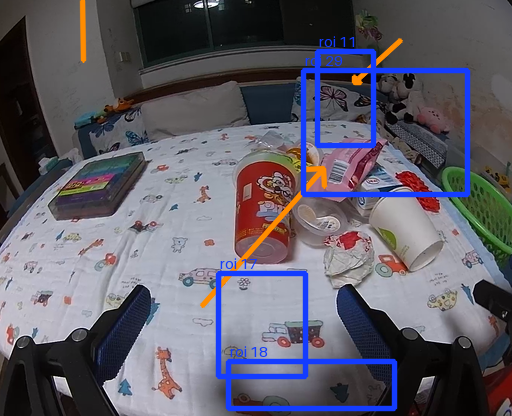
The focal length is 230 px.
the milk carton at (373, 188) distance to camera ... 25.4 centimeters.
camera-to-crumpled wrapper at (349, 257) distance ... 20.1 centimeters.
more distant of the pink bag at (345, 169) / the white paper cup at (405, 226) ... The pink bag.
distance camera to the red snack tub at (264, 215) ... 23.0 centimeters.
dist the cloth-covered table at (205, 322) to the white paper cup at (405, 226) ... 23.4 centimeters.
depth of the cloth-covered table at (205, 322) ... 19.9 centimeters.
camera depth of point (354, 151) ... 26.4 centimeters.
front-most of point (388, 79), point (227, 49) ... Point (388, 79).
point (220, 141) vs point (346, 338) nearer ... Point (346, 338).
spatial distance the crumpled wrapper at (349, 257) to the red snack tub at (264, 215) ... 9.4 centimeters.
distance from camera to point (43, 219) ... 38.0 centimeters.
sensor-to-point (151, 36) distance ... 158.3 centimeters.
